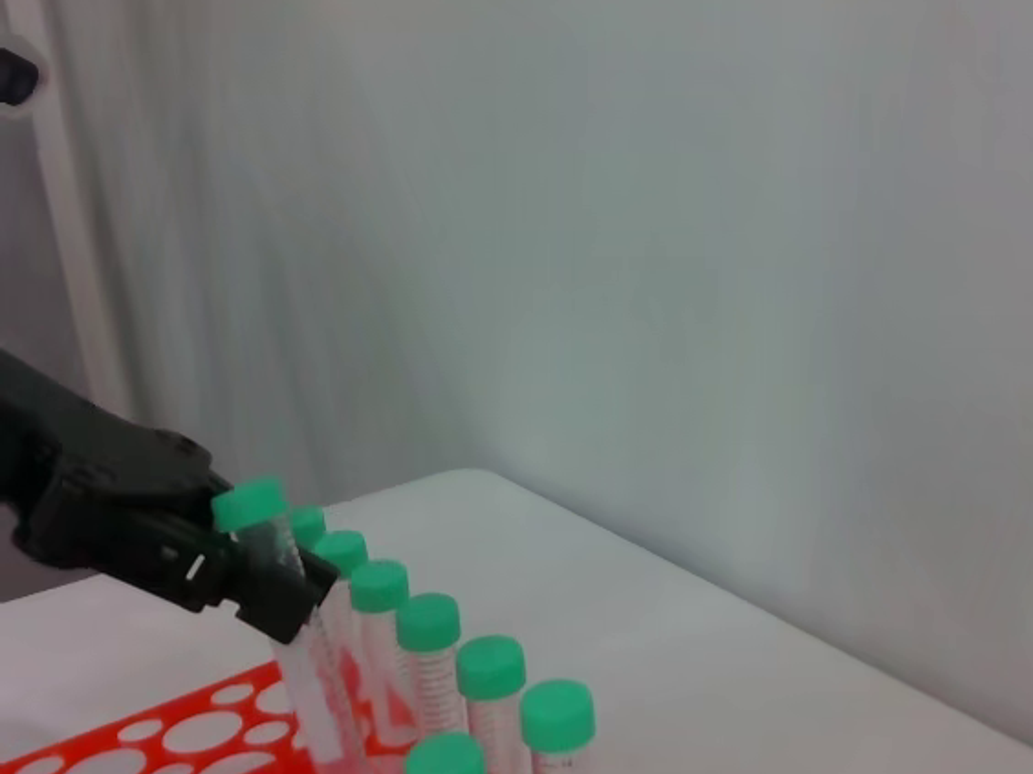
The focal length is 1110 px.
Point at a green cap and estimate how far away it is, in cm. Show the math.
Position in the image: (555, 707)
Opposite edges: (554, 681), (560, 751)
Size in pixels = √((560 - 554)² + (751 - 681)²) = 70 px
Real size ≈ 2.0 cm
Distance = focal length · real size / size in pixels = 1110 · 2.0 / 70 = 31.7 cm
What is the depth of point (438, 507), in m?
0.666
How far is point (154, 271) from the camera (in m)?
1.224
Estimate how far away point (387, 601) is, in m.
0.373
